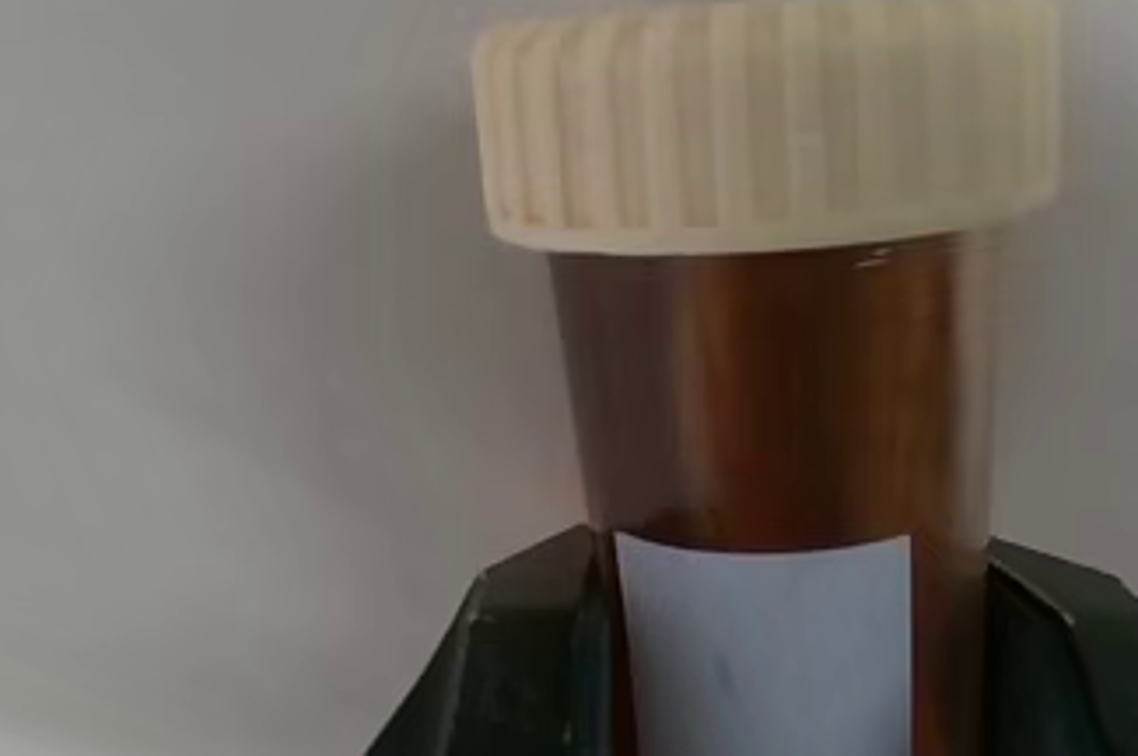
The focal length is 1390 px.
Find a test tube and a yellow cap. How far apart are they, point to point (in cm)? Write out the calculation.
Test tube: at (761, 190), depth ≈ 7.3 cm
Yellow cap: at (824, 120), depth ≈ 7.2 cm
Offset in the image plane ≈ 0.5 cm
Depth offset = 7.3 − 7.2 = 0.1 cm
Total distance = √(offset in the image plane² + depth offset²) = √(0.5² + 0.1²) = 0.5 cm
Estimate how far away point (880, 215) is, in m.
0.074
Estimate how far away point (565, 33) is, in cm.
7.7
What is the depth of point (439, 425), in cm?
9.6
